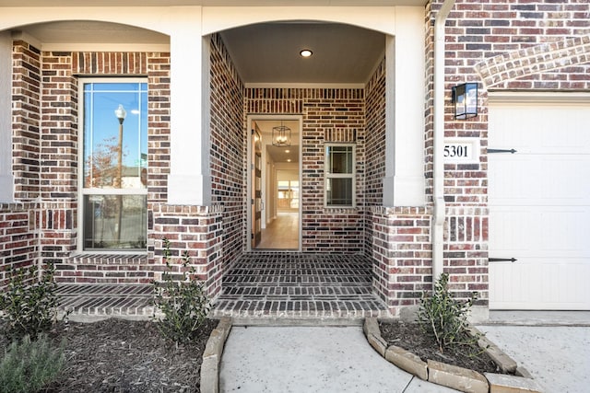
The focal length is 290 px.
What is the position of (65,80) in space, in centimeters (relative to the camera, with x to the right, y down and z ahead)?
(-267, -135, 333)

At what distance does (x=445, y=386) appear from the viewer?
1.87m

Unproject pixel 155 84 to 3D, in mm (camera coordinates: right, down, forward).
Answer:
(-1603, -1290, 3283)

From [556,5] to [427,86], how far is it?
53.7 inches

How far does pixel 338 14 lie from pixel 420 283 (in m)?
2.69

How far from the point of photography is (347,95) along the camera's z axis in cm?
497

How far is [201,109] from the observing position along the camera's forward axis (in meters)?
2.77

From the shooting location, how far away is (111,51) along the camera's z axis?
11.0 ft

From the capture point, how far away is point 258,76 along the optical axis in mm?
4676

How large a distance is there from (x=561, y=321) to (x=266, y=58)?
4451 millimetres

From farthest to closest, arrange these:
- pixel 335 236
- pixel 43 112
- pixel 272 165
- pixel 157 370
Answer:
pixel 272 165 → pixel 335 236 → pixel 43 112 → pixel 157 370

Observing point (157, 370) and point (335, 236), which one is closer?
point (157, 370)

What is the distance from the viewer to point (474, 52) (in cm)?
268

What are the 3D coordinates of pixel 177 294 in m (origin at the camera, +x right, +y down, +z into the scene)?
(-1.02, 0.85, 2.48)

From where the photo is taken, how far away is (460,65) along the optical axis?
2.67 m

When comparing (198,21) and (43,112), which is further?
(43,112)

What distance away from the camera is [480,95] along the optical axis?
2680mm

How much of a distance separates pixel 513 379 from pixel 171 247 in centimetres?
277

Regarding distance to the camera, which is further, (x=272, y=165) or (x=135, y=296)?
(x=272, y=165)

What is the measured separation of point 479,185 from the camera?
2.68 m

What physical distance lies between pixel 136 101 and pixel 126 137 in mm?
451

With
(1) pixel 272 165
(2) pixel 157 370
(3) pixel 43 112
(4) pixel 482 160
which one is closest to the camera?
(2) pixel 157 370

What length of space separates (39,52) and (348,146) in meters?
4.37
